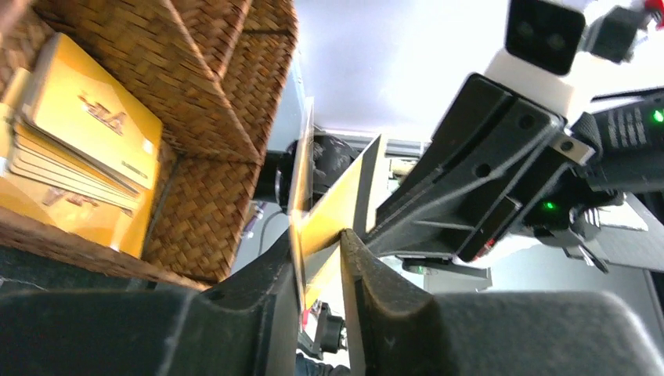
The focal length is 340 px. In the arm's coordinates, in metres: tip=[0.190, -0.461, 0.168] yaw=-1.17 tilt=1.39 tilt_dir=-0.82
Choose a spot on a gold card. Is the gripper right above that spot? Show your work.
Gold card: at (79, 107)
Where the gripper would land: (44, 196)
Gap right in the picture ≈ 0.029 m
Gap up in the picture ≈ 0.039 m
Picture right, in the arm's axes = (cos(yaw), sin(yaw)) = (cos(-1.17), sin(-1.17)) = (0.390, -0.921)
Picture up, in the arm's axes = (-sin(yaw), cos(yaw)) = (0.921, 0.390)
Move = gap right * picture right + gap up * picture up = 0.029 * (0.390, -0.921) + 0.039 * (0.921, 0.390) = (0.047, -0.011) m
Target = tip + move = (0.190, -0.461) + (0.047, -0.011) = (0.237, -0.472) m
Length of the move = sqrt(0.047^2 + (-0.011)^2) = 0.048 m
Lined up (within 0.02 m)? 0.048 >= 0.02, so no
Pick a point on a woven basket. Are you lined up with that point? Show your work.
Woven basket: at (196, 54)
Where the gripper would land: (44, 196)
Gap right in the picture ≈ 0.056 m
Gap up in the picture ≈ 0.062 m
Picture right, in the arm's axes = (cos(yaw), sin(yaw)) = (cos(-1.17), sin(-1.17)) = (0.390, -0.921)
Picture up, in the arm's axes = (-sin(yaw), cos(yaw)) = (0.921, 0.390)
Move = gap right * picture right + gap up * picture up = 0.056 * (0.390, -0.921) + 0.062 * (0.921, 0.390) = (0.079, -0.027) m
Target = tip + move = (0.190, -0.461) + (0.079, -0.027) = (0.269, -0.488) m
Length of the move = sqrt(0.079^2 + (-0.027)^2) = 0.083 m
Lined up (within 0.02 m)? 0.083 >= 0.02, so no
